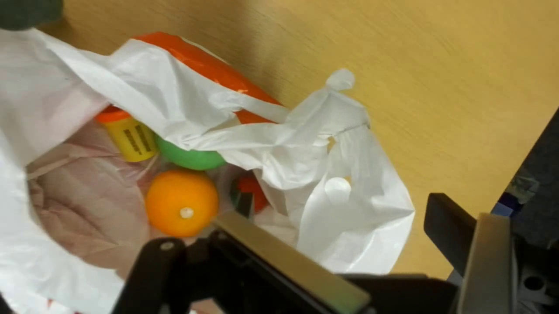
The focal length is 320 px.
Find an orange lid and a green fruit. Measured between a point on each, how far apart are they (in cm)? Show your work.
Orange lid: at (113, 114), depth ≈ 28.1 cm
Green fruit: at (193, 159), depth ≈ 30.0 cm
Gap across the image ≈ 7.6 cm
Depth gap = 30.0 - 28.1 = 1.9 cm
Distance = √(gap across the image² + depth gap²) = √(7.6² + 1.9²) = 7.8 cm
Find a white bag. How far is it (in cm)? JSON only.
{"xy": [61, 81], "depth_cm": 25.0}
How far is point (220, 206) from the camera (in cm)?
38.1
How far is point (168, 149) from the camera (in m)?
0.299
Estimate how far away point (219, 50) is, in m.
0.337
